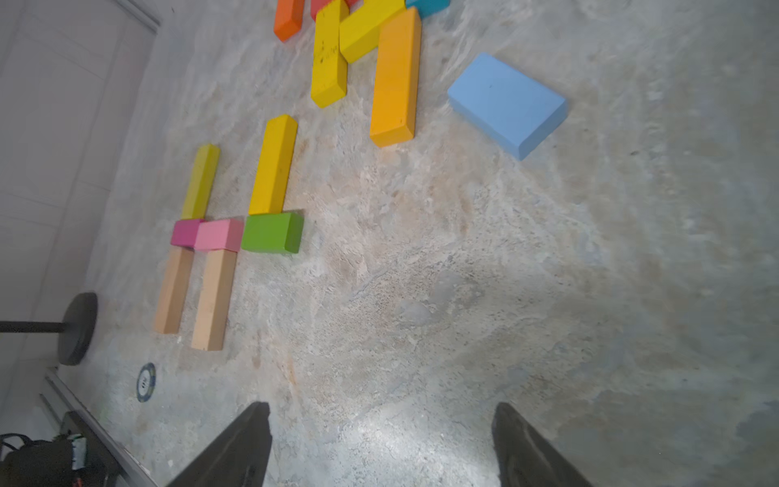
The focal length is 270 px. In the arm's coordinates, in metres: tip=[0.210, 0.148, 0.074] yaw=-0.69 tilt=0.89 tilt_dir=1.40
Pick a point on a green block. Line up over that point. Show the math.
Green block: at (272, 232)
Where the gripper would land: (442, 387)
Offset right in the picture ≈ -0.136 m
Offset up in the picture ≈ 0.103 m
Picture right, in the arm's axes = (cos(yaw), sin(yaw)) = (cos(-0.69), sin(-0.69)) = (0.771, -0.637)
Picture up, in the arm's axes = (-sin(yaw), cos(yaw)) = (0.637, 0.771)
Move = offset right · picture right + offset up · picture up = -0.136 · (0.771, -0.637) + 0.103 · (0.637, 0.771) = (-0.039, 0.166) m
Target = tip + move = (0.210, 0.148) + (-0.039, 0.166) = (0.171, 0.314) m
Length of the move = √((-0.039)² + 0.166²) = 0.171 m
Lined up before the move (within 0.02 m)? 0.171 ≥ 0.02, so no
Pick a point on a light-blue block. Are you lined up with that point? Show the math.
Light-blue block: at (507, 104)
Where the gripper would land: (442, 387)
Offset right in the picture ≈ 0.050 m
Offset up in the picture ≈ 0.136 m
Picture right, in the arm's axes = (cos(yaw), sin(yaw)) = (cos(-0.69), sin(-0.69)) = (0.771, -0.637)
Picture up, in the arm's axes = (-sin(yaw), cos(yaw)) = (0.637, 0.771)
Move = offset right · picture right + offset up · picture up = 0.050 · (0.771, -0.637) + 0.136 · (0.637, 0.771) = (0.125, 0.073) m
Target = tip + move = (0.210, 0.148) + (0.125, 0.073) = (0.335, 0.221) m
Length of the move = √(0.125² + 0.073²) = 0.145 m
Lined up (within 0.02 m)? 0.145 ≥ 0.02, so no
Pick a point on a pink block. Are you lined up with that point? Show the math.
Pink block: at (220, 234)
Where the gripper would land: (442, 387)
Offset right in the picture ≈ -0.215 m
Offset up in the picture ≈ 0.116 m
Picture right, in the arm's axes = (cos(yaw), sin(yaw)) = (cos(-0.69), sin(-0.69)) = (0.771, -0.637)
Picture up, in the arm's axes = (-sin(yaw), cos(yaw)) = (0.637, 0.771)
Move = offset right · picture right + offset up · picture up = -0.215 · (0.771, -0.637) + 0.116 · (0.637, 0.771) = (-0.092, 0.226) m
Target = tip + move = (0.210, 0.148) + (-0.092, 0.226) = (0.118, 0.374) m
Length of the move = √((-0.092)² + 0.226²) = 0.244 m
Lined up (within 0.02 m)? 0.244 ≥ 0.02, so no
